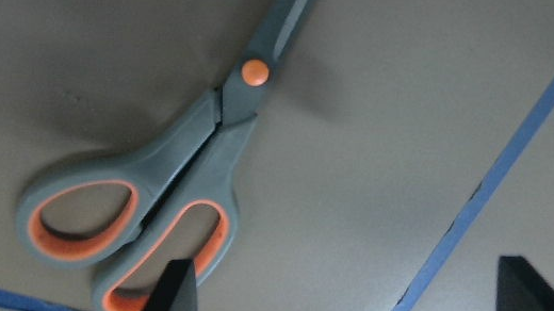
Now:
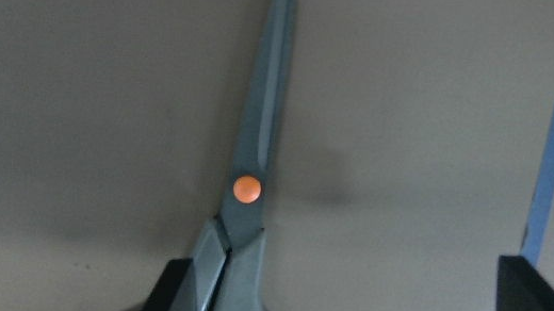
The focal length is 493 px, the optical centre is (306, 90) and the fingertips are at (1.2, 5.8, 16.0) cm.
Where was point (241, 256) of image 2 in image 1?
[228, 132]
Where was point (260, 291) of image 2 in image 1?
[235, 168]
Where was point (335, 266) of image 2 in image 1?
[307, 167]
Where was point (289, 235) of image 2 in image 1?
[276, 128]
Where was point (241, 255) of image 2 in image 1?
[229, 131]
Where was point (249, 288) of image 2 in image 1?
[227, 163]
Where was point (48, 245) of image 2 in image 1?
[44, 67]
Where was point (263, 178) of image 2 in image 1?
[273, 67]
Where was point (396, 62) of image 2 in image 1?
out of view
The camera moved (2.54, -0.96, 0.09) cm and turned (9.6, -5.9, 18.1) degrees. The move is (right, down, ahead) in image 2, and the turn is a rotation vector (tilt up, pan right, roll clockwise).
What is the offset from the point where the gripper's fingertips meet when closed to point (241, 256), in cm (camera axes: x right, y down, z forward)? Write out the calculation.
Match in image 1: (228, 132)
Lens distortion: small
Corrected for the turn = (228, 132) rotated by (-9.6, 5.9, -18.1) degrees = (307, 230)
Parallax in x = 307 − 241 = 66 px
Pixels from centre = 307 − 306 = 1 px
Depth = (focal length × move right − pixels from centre × move ahead) ÷ parallax = (493 × 2.54 − 1 × 0.09) ÷ 66 = (1252.22 − 0.09) ÷ 66 = 1252.13 ÷ 66 = 19.0 cm
Right of the camera = (x − centre x) × depth ÷ focal length = (241 − 306) × 19.0 ÷ 493 = -2.5 cm
Down from the camera = (y − centre y) × depth ÷ focal length = (256 − 90) × 19.0 ÷ 493 = 6.4 cm
From the fingertips = (right, down, depth) − fingertips = (-2.5, 6.4, 19.0) − (1.2, 5.8, 16.0) = (-3.7, 0.6, 3.0) cm
Between the fingers? no
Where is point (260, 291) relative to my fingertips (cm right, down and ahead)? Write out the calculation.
Match in image 1: (235, 168)
Lens distortion: small
Corrected for the turn = (235, 168) rotated by (-9.6, 5.9, -18.1) degrees = (326, 265)
Parallax in x = 326 − 260 = 66 px
Pixels from centre = 326 − 306 = 20 px
Depth = (focal length × move right − pixels from centre × move ahead) ÷ parallax = (493 × 2.54 − 20 × 0.09) ÷ 66 = (1252.22 − 1.8) ÷ 66 = 1250.42 ÷ 66 = 18.9 cm
Right of the camera = (x − centre x) × depth ÷ focal length = (260 − 306) × 18.9 ÷ 493 = -1.8 cm
Down from the camera = (y − centre y) × depth ÷ focal length = (291 − 90) × 18.9 ÷ 493 = 7.7 cm
From the fingertips = (right, down, depth) − fingertips = (-1.8, 7.7, 18.9) − (1.2, 5.8, 16.0) = (-3.0, 1.9, 2.9) cm
Between the fingers? no
